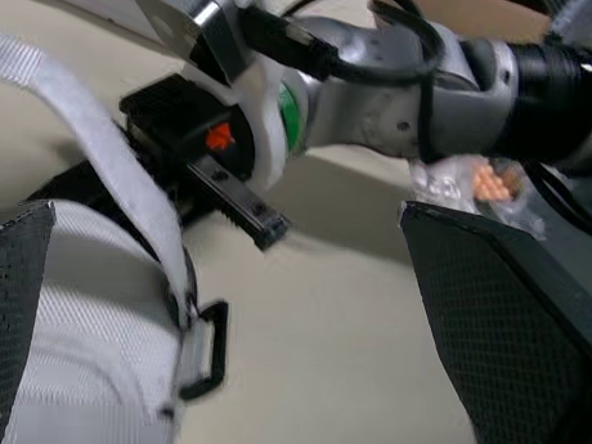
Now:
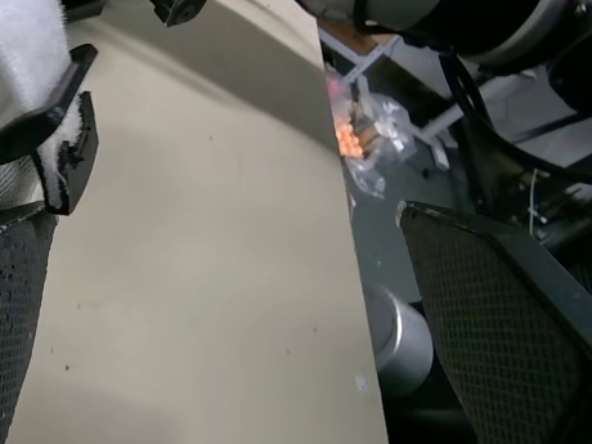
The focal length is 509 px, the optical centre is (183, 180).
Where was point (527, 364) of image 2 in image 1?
on the gripper
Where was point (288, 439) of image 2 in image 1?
out of view
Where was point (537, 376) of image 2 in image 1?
on the gripper
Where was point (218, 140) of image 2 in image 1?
[316, 291]
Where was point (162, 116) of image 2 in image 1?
[266, 280]
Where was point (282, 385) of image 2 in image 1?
out of view
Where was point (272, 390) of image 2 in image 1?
out of view
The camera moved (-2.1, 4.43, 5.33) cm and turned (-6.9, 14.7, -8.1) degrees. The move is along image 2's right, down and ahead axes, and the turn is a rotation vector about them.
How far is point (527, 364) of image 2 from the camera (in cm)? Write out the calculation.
Same point in image 1: it moves with the camera, so can't triangulate
Depth by eye ≈ 6.5 cm
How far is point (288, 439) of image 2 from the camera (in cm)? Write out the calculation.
Same point in image 1: out of view, so can't triangulate
Depth by eye ≈ 15.2 cm
